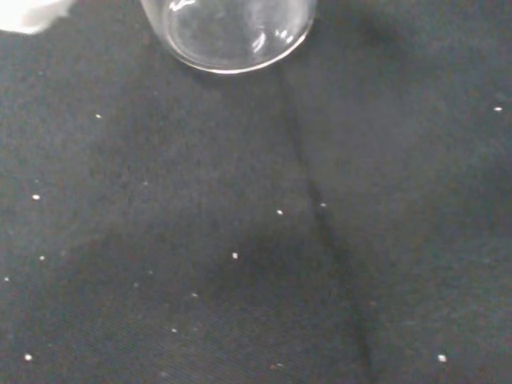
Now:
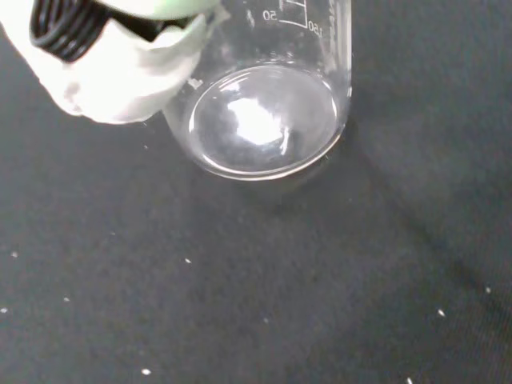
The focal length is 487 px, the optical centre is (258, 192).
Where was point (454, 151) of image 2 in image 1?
[359, 81]
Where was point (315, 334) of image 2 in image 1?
[184, 203]
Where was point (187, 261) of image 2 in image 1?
[99, 114]
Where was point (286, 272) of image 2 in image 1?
[180, 147]
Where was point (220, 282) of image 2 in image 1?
[122, 140]
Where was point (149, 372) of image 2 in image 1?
[38, 197]
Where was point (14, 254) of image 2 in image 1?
out of view
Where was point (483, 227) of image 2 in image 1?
[351, 153]
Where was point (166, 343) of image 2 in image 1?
[60, 178]
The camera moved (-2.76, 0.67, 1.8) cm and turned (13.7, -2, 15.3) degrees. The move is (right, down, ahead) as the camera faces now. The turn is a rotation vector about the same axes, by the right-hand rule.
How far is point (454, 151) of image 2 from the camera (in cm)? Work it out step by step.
Match in image 1: (359, 81)
Lens distortion: small
Without the rotation = (359, 81) rotated by (-13.7, 2, -15.3) degrees = (356, 173)
Disparity in x = 356 - 454 = -98 px
Pixels from centre = 356 - 258 = 98 px
Depth = (focal length * move right - pixels from centre * move ahead) / disparity = (487 * (-2.76) - 98 * 1.8) / (-98) = (-1344.12 - 176.4) / (-98) = -1520.52 / (-98) = 15.5 cm
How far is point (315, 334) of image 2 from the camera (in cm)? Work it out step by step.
Match in image 1: (184, 203)
Lens distortion: small
Without the rotation = (184, 203) rotated by (-13.7, 2, -15.3) degrees = (220, 339)
Disparity in x = 220 - 315 = -95 px
Pixels from centre = 220 - 258 = -38 px
Depth = (focal length * move right - pixels from centre * move ahead) / disparity = (487 * (-2.76) - (-38) * 1.8) / (-95) = (-1344.12 - (-68.4)) / (-95) = -1275.72 / (-95) = 13.4 cm
